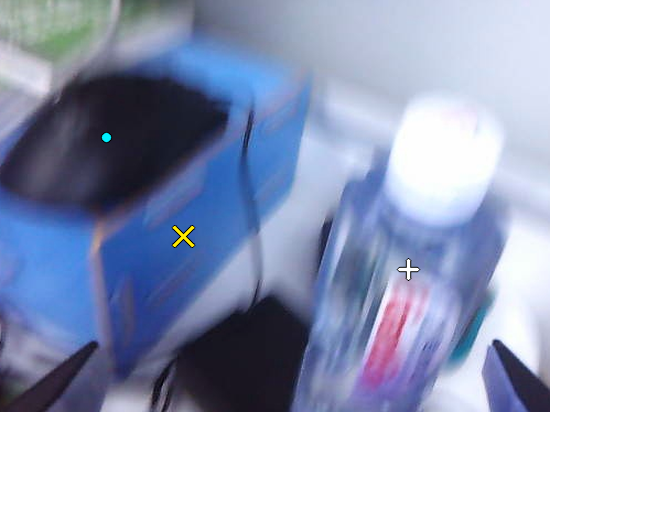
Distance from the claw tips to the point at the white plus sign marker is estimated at 67 millimeters.
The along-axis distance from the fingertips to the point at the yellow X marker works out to 155 millimeters.
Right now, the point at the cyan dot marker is 187 millimeters from the gripper tips.
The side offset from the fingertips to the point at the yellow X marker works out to 86 millimeters to the left.
